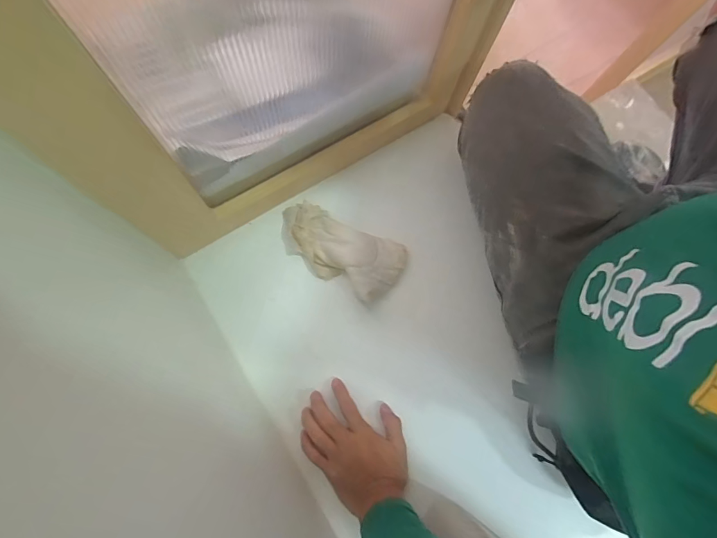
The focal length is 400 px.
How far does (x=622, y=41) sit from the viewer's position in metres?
1.46

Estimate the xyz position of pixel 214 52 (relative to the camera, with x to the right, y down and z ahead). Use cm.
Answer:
(-20.8, -31.3, 57.6)

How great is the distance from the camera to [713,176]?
438mm

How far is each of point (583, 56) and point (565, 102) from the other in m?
1.33

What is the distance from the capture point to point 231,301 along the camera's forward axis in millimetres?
569

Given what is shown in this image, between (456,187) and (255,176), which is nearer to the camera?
(255,176)

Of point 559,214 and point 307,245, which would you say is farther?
point 307,245

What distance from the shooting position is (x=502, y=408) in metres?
0.59

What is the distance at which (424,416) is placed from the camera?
1.879 ft

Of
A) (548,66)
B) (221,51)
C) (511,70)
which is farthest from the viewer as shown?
(548,66)

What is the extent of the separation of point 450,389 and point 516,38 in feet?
4.93

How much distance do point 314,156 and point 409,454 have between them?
449 millimetres

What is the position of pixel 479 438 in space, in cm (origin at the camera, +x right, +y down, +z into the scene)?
(17.3, 24.3, 57.2)

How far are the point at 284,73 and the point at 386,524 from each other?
0.59 m

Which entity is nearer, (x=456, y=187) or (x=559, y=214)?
(x=559, y=214)

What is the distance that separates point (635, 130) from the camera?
0.89m

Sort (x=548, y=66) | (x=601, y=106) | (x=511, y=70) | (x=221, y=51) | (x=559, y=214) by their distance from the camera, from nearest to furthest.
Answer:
(x=559, y=214), (x=511, y=70), (x=221, y=51), (x=601, y=106), (x=548, y=66)

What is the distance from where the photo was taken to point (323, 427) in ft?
1.72

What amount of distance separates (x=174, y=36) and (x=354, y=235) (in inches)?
14.31

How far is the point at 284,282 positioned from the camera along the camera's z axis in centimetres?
60.5

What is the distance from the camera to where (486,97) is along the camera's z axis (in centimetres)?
50.4

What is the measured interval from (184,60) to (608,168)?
1.877 feet

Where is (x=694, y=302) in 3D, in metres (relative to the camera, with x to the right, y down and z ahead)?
(0.171, 0.017, 0.202)
